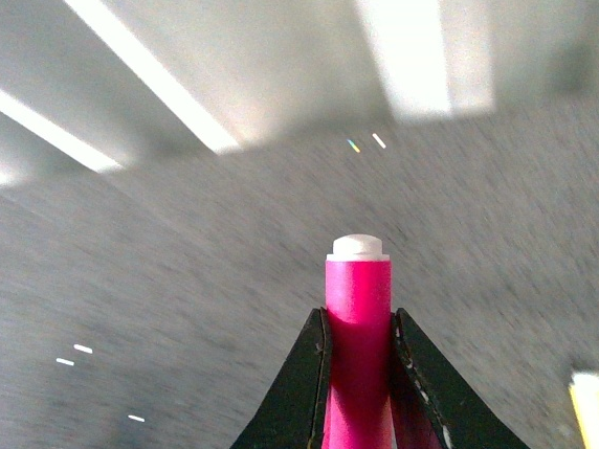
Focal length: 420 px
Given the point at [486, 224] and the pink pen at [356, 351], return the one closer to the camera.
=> pink pen at [356, 351]
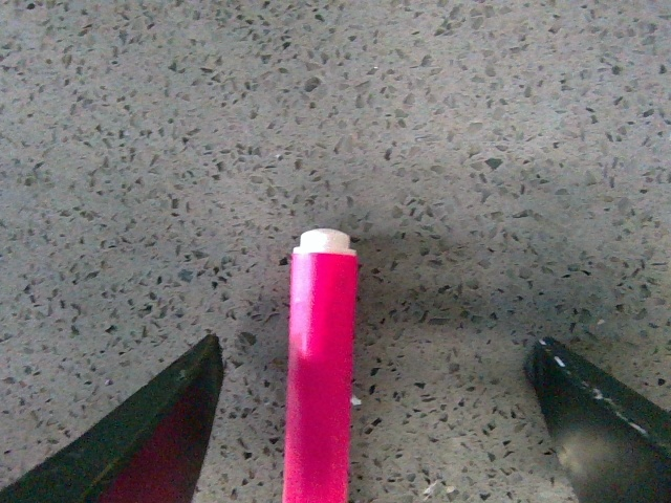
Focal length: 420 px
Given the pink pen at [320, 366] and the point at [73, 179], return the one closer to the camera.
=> pink pen at [320, 366]
